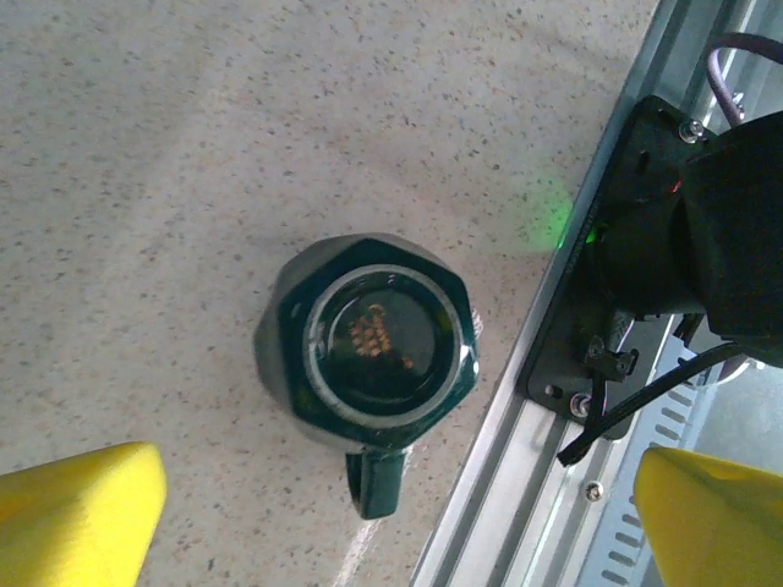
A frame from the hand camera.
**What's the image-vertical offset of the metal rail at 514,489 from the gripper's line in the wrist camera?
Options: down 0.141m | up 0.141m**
down 0.141m

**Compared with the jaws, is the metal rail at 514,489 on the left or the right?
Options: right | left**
right

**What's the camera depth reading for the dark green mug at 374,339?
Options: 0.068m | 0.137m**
0.137m

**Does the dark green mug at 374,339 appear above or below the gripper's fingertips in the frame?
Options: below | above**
above

